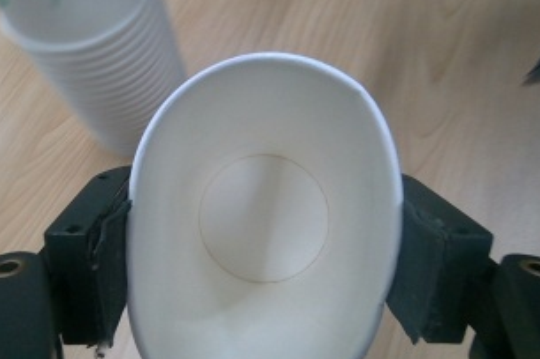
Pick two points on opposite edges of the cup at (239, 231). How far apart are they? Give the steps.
Physical size: about 6.3 cm
Opposite edges: (128, 231), (399, 231)
Apparent size = 399 - 128 = 271 px
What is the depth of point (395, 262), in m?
0.089
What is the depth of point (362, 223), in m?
0.101
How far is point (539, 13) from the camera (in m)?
0.258
